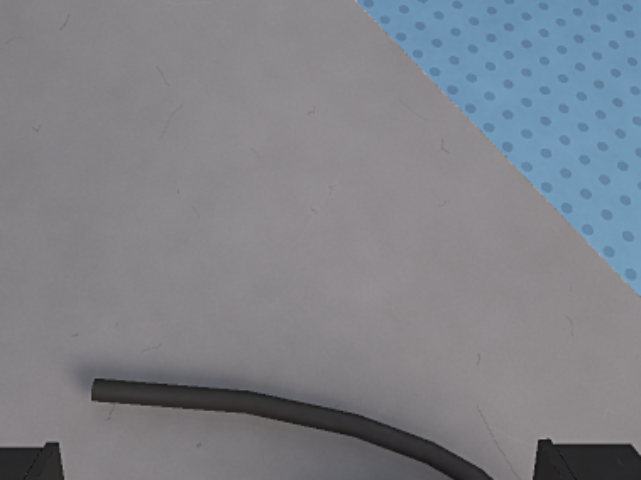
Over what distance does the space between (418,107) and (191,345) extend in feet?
0.333

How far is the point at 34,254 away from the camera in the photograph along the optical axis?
0.550ft

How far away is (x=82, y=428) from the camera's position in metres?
0.152

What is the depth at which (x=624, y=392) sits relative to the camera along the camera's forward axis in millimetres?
170

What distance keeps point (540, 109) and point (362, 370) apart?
1333mm

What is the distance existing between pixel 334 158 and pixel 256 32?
0.052 m

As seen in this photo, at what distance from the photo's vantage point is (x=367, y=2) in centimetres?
144.7

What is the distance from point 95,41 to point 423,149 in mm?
108

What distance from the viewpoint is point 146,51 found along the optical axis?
198 millimetres

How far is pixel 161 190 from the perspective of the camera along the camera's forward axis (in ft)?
0.589

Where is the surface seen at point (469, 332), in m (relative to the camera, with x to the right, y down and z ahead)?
(0.040, 0.025, 0.172)

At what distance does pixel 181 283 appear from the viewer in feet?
0.555

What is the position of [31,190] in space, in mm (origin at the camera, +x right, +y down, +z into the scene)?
(-81, -14, 175)

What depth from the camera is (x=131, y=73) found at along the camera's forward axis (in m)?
0.194

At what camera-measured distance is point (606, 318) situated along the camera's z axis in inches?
7.03

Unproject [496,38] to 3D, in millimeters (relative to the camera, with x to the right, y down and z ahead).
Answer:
(395, -455, 1445)
